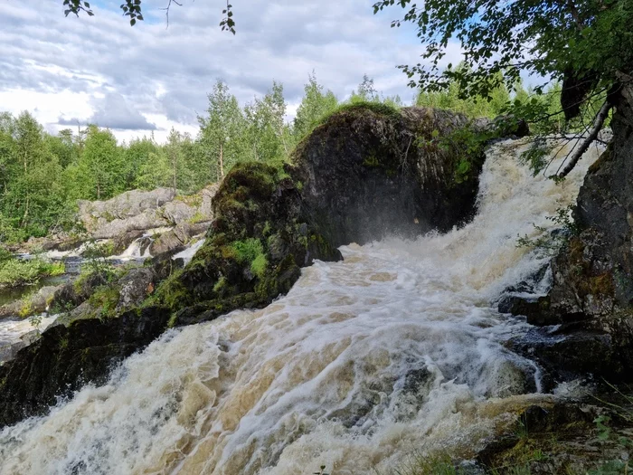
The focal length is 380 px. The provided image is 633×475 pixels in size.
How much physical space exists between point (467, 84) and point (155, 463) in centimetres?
734

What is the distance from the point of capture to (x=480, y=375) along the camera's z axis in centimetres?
580

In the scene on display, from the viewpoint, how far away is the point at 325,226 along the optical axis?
15758 millimetres

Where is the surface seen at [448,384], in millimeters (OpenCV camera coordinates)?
(1923, 2154, 5570)

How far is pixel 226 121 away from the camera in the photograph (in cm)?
4238

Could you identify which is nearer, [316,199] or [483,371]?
[483,371]

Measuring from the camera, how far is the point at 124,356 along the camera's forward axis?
8.66 meters

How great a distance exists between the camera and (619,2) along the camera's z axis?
11.2 feet

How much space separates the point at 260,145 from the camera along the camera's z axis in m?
39.6

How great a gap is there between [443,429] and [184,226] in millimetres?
28043

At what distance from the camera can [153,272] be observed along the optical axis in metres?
14.2

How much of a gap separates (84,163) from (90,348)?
55282 mm

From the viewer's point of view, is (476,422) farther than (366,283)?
No

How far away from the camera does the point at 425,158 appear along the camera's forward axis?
1625 cm

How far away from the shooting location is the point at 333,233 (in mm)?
16125

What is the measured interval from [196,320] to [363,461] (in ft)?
21.3

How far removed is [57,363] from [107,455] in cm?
301

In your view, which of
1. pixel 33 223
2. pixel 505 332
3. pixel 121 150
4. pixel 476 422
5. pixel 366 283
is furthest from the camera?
pixel 121 150

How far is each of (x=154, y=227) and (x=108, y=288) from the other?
2509 centimetres

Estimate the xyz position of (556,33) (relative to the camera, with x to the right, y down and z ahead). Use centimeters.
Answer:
(290, -246, 461)

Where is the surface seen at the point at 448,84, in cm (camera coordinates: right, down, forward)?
(177, -204, 509)

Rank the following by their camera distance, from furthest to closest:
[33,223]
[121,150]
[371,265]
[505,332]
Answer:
[121,150] > [33,223] > [371,265] > [505,332]

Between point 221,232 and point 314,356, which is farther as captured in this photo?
point 221,232
